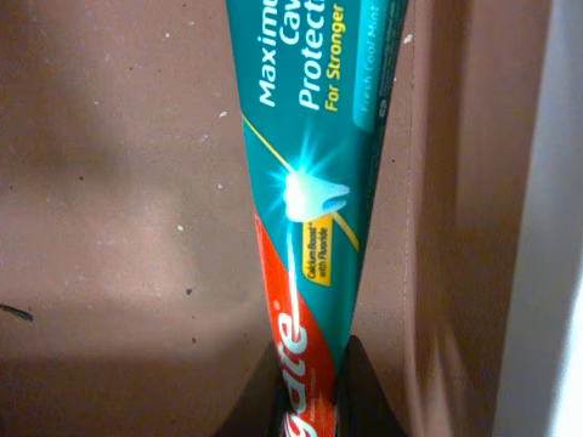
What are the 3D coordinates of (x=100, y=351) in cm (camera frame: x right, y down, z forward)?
(-8.1, 5.7, 16.7)

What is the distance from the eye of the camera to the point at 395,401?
0.517ft

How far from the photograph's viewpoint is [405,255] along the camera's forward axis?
0.13m

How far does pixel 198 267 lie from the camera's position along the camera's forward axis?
0.15m

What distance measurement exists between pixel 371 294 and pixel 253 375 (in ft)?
0.25

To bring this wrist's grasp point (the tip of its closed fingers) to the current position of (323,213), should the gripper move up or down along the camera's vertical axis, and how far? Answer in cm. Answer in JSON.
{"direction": "up", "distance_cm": 3.5}

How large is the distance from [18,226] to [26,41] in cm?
6.7

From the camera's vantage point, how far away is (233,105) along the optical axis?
0.12m

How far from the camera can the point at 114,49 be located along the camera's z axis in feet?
0.40

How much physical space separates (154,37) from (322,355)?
0.341 ft

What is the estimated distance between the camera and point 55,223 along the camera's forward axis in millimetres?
148

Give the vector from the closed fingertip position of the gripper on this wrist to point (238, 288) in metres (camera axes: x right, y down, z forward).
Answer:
(-0.020, -0.008, 0.052)

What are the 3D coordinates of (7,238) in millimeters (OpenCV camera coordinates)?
(-110, 8, 153)

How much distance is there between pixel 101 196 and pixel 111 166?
0.040ft

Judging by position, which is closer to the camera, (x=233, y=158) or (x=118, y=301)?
(x=233, y=158)

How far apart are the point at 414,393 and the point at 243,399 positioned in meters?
0.11

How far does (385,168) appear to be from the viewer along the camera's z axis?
0.12 metres

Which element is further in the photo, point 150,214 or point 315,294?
point 150,214

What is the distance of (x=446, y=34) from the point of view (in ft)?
0.36

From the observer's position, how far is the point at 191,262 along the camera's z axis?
0.480 feet

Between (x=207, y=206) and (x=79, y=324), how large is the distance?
8.0 centimetres

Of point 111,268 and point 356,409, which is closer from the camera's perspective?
point 356,409

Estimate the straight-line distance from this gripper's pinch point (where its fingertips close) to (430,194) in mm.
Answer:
68

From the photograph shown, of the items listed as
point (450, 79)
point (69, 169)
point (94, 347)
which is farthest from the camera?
point (94, 347)

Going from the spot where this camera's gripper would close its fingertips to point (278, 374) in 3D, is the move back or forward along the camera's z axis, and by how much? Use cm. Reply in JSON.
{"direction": "back", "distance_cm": 2.0}

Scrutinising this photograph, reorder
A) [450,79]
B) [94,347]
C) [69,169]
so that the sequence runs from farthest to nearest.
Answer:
1. [94,347]
2. [69,169]
3. [450,79]

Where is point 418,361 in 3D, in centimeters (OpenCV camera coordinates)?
(4.8, 5.4, 14.9)
